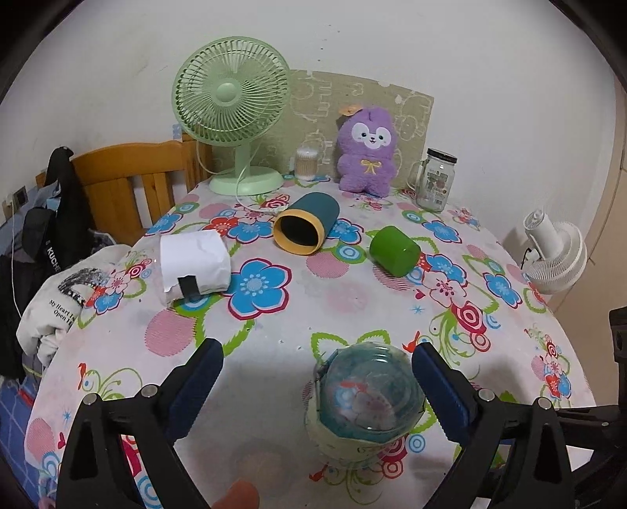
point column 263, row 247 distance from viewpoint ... 0.32 m
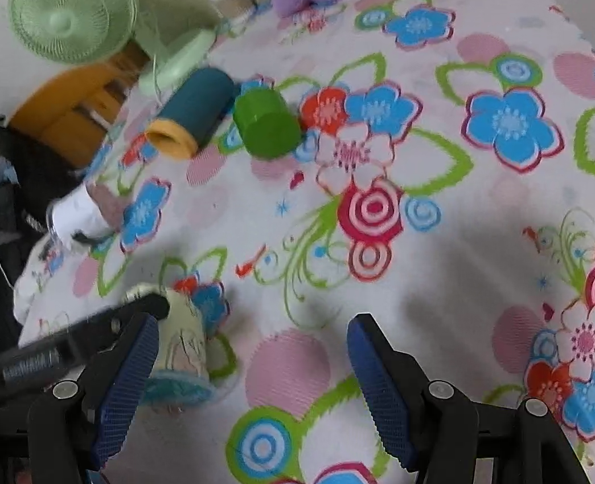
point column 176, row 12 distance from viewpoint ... 0.54 m
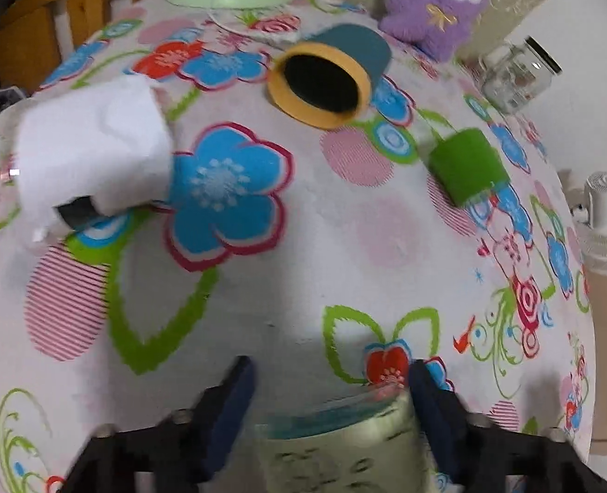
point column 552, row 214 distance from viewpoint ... 0.28 m
